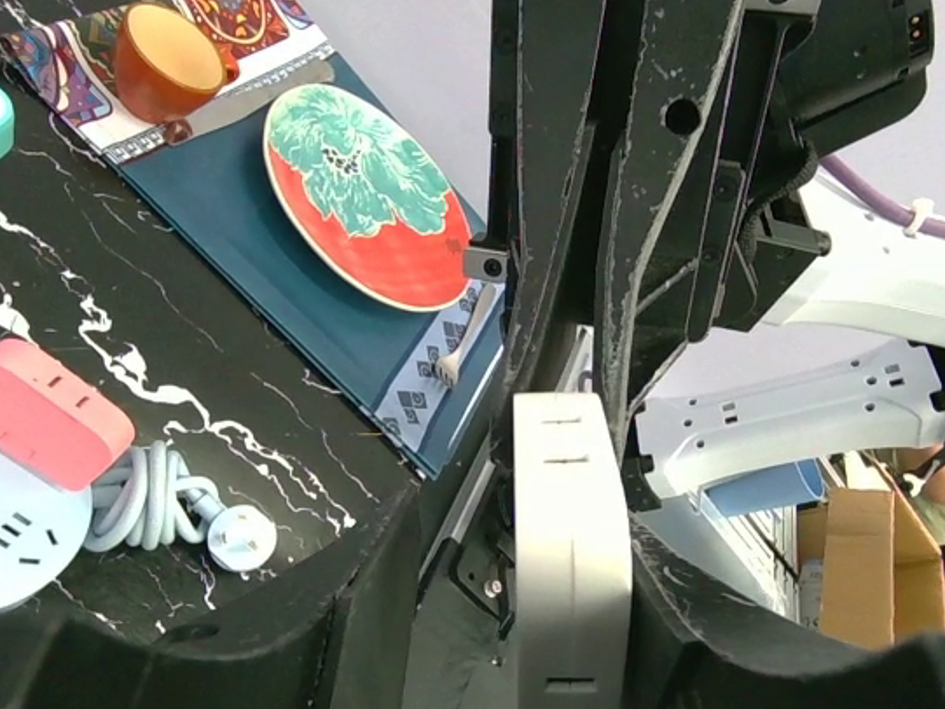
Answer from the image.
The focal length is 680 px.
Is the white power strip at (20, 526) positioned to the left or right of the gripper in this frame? Easy: left.
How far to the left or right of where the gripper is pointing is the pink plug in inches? It's 8 inches left.
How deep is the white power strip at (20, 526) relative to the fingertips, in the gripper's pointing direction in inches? Still 3 inches.
